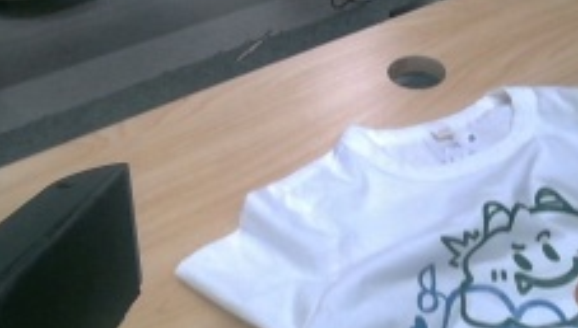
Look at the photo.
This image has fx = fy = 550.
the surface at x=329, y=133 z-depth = 42.5 centimeters
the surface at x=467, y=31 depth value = 50.4 centimeters
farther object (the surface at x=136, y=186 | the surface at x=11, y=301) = the surface at x=136, y=186
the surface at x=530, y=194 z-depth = 33.6 centimeters
